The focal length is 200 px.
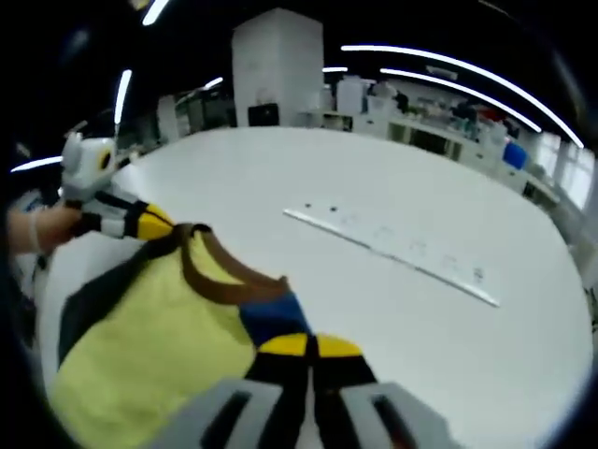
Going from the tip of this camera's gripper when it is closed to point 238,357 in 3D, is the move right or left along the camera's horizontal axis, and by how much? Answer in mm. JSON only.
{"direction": "left", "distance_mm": 60}

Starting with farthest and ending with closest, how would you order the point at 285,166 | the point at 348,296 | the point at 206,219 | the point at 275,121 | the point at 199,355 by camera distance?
the point at 275,121
the point at 285,166
the point at 206,219
the point at 348,296
the point at 199,355

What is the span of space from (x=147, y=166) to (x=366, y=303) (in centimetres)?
104.9

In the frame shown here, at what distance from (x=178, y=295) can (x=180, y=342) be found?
0.166ft

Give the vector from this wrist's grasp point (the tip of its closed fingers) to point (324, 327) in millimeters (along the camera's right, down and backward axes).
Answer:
(2, 10, -13)

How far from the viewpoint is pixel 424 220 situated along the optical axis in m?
0.244

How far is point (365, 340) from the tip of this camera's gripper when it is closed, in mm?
37

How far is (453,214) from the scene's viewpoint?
0.842ft

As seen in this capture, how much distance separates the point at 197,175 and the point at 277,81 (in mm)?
2280

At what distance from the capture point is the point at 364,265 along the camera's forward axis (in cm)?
18.8

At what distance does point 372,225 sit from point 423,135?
9.720ft

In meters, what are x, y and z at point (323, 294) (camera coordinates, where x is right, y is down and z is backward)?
(0.014, 0.044, -0.164)

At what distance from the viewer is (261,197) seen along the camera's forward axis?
298 mm

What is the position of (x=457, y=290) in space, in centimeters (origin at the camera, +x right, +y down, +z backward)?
(15.3, 4.9, -15.3)

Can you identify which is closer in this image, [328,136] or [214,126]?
[328,136]

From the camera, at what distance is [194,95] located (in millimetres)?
3602

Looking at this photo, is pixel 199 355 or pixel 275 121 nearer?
pixel 199 355

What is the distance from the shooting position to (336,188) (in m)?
0.314

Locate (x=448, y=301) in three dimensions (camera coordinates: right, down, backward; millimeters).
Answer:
(135, 56, -146)

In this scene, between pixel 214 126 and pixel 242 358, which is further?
pixel 214 126

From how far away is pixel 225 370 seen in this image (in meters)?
0.107

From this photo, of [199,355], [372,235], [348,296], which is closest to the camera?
[199,355]

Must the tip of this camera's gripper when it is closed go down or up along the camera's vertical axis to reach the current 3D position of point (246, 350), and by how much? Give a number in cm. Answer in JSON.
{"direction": "down", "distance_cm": 2.1}

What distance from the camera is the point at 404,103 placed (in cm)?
357.1

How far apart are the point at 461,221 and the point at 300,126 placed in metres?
2.721

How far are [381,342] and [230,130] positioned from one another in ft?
4.416

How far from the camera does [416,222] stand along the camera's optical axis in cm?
23.9
